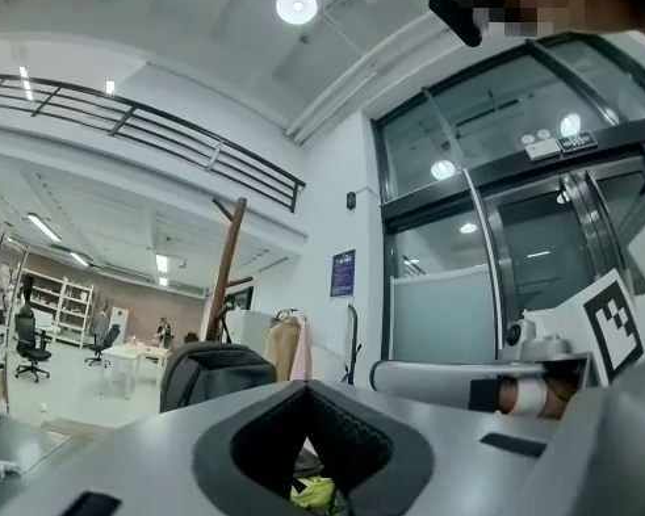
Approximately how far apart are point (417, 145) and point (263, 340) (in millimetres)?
3281

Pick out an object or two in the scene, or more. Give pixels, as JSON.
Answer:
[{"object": "yellow-green bag", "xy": [313, 491]}]

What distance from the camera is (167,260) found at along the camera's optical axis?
2.994m

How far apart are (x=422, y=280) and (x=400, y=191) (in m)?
1.154

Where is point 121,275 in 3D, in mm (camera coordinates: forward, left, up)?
(4292, 6039, -316)

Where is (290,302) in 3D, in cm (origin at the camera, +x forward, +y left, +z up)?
(251.2, 41.0, -58.2)

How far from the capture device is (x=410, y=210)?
6.452ft

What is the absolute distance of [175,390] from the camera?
26.3cm

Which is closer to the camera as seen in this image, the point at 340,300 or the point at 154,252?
the point at 340,300

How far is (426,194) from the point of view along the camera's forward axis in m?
1.867

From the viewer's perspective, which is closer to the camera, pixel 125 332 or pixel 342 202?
pixel 342 202

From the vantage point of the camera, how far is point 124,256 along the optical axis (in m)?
3.611

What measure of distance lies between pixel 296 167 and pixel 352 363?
3.295 metres

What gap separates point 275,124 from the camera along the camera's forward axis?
3403mm

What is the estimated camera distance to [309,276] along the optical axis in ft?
7.828

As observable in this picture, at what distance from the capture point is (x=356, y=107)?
286.8 cm

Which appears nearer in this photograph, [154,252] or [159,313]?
[154,252]

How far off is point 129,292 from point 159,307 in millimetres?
1095
